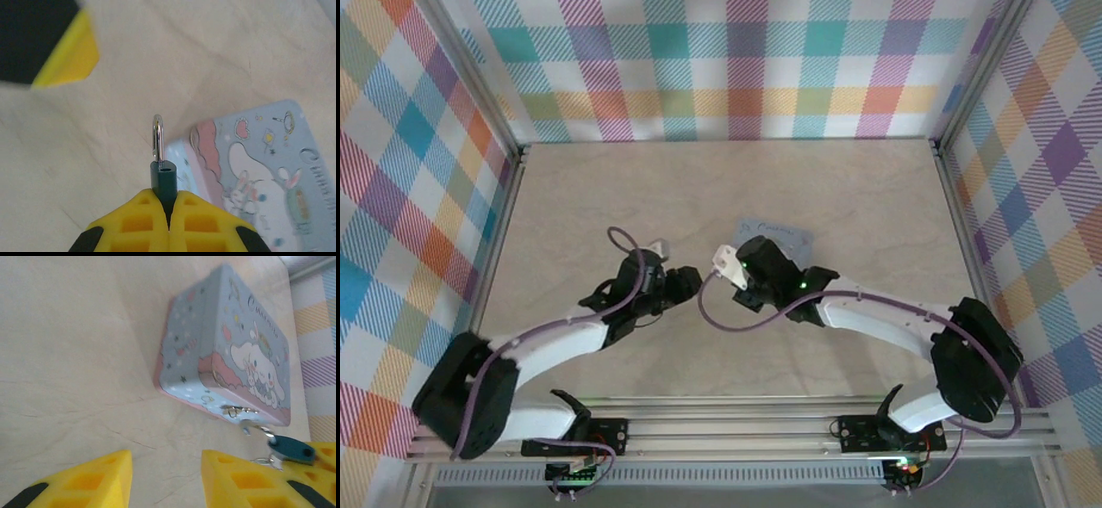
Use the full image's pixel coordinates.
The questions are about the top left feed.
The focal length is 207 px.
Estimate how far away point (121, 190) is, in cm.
20.2
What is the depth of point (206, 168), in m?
0.154
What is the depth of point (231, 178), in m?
0.159
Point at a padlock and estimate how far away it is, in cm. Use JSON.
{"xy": [161, 181], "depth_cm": 8.5}
